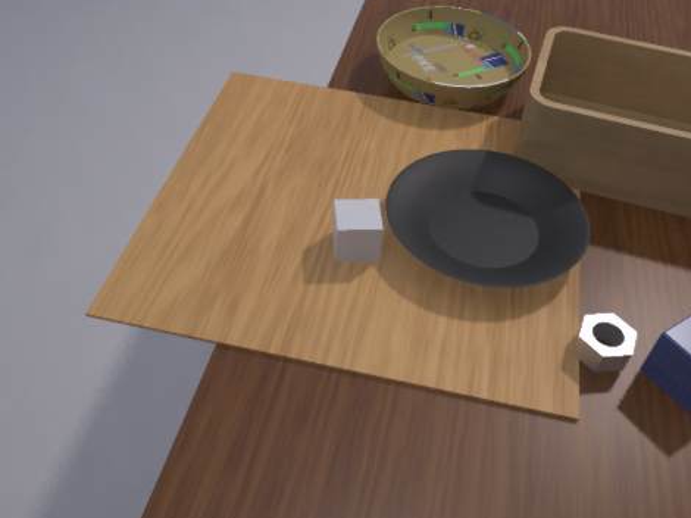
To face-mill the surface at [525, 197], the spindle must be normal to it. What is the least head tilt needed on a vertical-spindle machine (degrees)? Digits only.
28
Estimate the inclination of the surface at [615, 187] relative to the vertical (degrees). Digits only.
0
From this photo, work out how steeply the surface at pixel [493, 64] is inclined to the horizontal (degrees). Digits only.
0
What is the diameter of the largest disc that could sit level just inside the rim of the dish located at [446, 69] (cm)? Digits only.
13.3
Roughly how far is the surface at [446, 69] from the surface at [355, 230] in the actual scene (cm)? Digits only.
25.5
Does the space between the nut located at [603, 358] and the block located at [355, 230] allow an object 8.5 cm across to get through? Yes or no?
yes
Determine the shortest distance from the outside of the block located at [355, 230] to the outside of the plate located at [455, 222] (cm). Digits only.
0.6
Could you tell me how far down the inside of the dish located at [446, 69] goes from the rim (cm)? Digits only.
2.3
